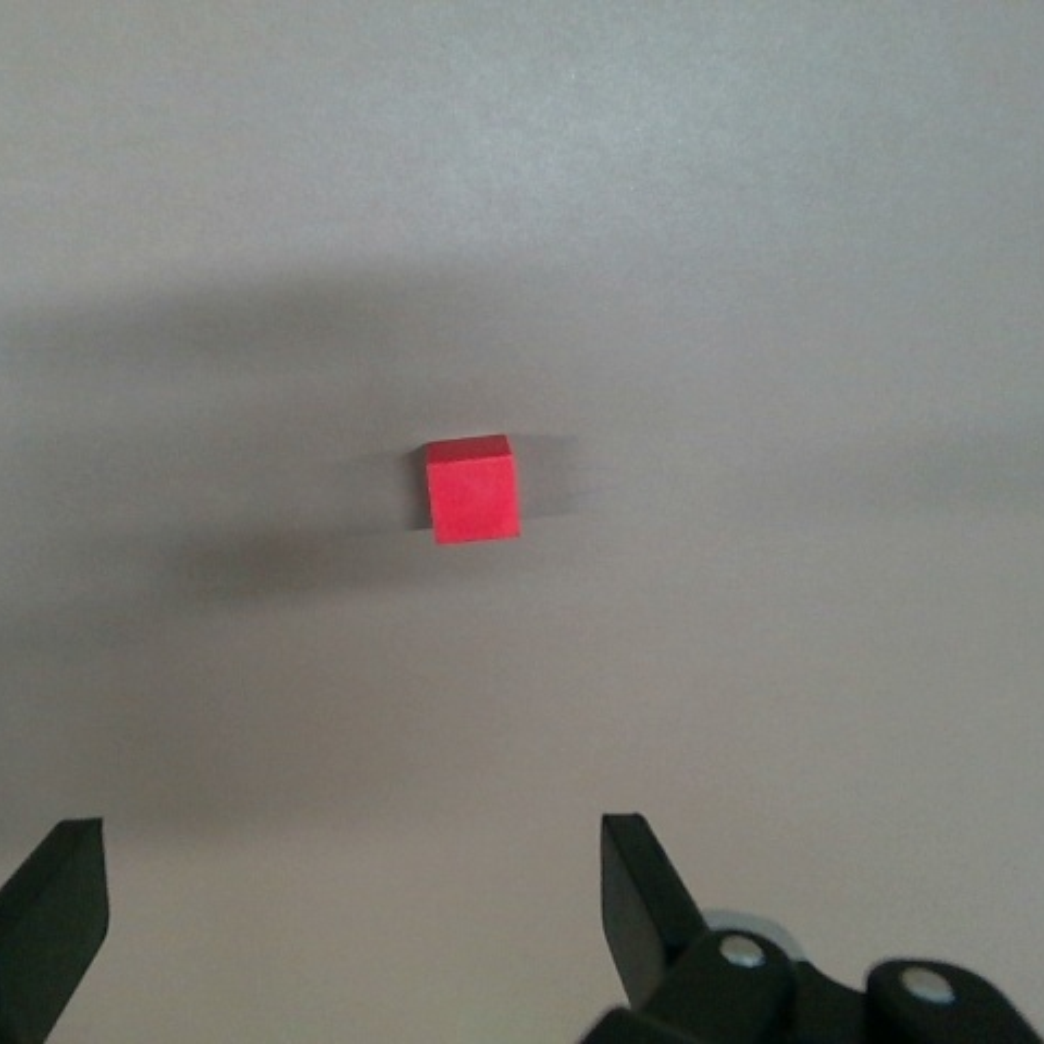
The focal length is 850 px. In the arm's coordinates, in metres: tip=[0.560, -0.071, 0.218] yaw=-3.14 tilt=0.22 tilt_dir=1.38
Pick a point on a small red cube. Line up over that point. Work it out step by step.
Small red cube: pixel (475, 501)
Going straight down, the gripper lands at: (401, 495)
Error right in the image: about 0.032 m
Error up in the image: about 0.008 m
Image right, in the arm's axes = (cos(yaw), sin(yaw)) = (cos(-3.14), sin(-3.14)) = (-1.000, -0.002)
Image up, in the arm's axes = (-sin(yaw), cos(yaw)) = (0.002, -1.000)
Move = error right * image right + error up * image up = 0.032 * (-1.000, -0.002) + 0.008 * (0.002, -1.000) = (-0.032, -0.008) m
Target = tip + move = (0.560, -0.071) + (-0.032, -0.008) = (0.528, -0.079) m
Length of the move = sqrt((-0.032)^2 + (-0.008)^2) = 0.033 m
Lined up already (within 0.02 m)? 0.033 >= 0.02, so no
